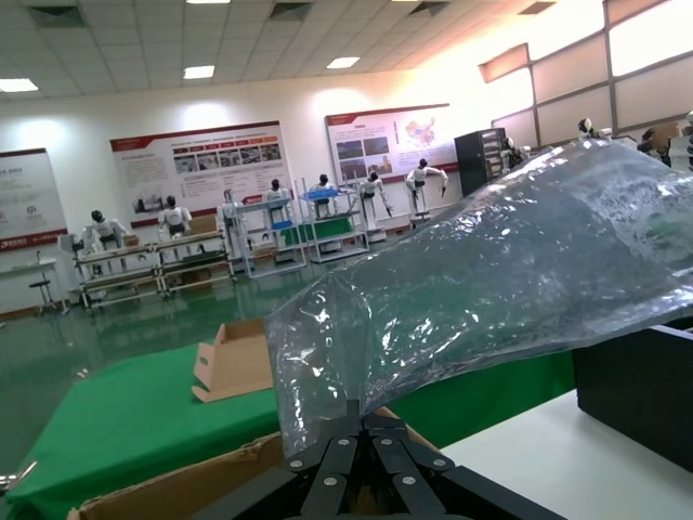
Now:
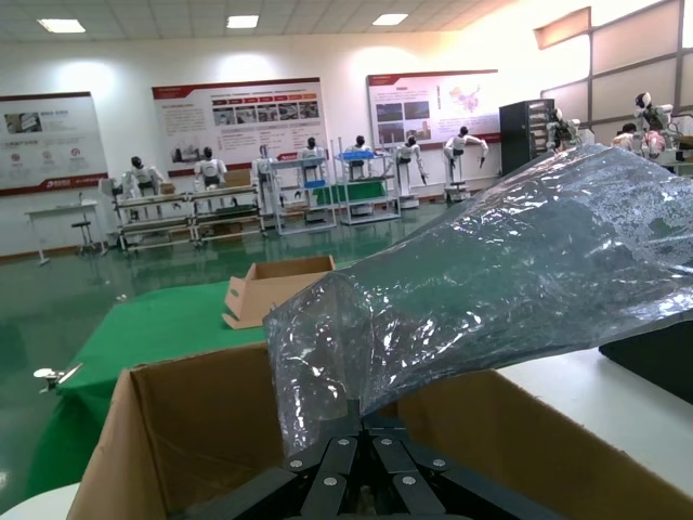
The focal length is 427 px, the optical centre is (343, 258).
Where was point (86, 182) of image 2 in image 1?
[43, 239]
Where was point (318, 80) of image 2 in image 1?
[278, 123]
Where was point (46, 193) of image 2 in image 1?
[2, 253]
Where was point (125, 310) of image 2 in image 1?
[86, 387]
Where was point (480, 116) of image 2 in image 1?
[437, 148]
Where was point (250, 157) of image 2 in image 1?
[215, 203]
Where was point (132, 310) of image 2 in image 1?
[95, 387]
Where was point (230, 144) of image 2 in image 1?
[193, 191]
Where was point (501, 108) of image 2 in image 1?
[456, 139]
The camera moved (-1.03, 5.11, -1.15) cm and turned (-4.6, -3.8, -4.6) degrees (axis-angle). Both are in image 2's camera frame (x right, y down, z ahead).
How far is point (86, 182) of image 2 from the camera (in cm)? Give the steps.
Same point in image 1: (43, 239)
Lens distortion: small
Corrected for the turn = (43, 239) rotated by (4.6, 3.8, 4.6) degrees = (85, 184)
Disparity in y = 184 - 182 = 2 px, too small to triangulate
Estimated depth ≈ 720.5 cm
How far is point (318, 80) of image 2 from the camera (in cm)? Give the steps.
Same point in image 1: (278, 123)
Lens distortion: small
Corrected for the turn = (278, 123) rotated by (4.6, 3.8, 4.6) degrees = (318, 82)
Disparity in y = 82 - 80 = 2 px, too small to triangulate
Estimated depth ≈ 823.5 cm
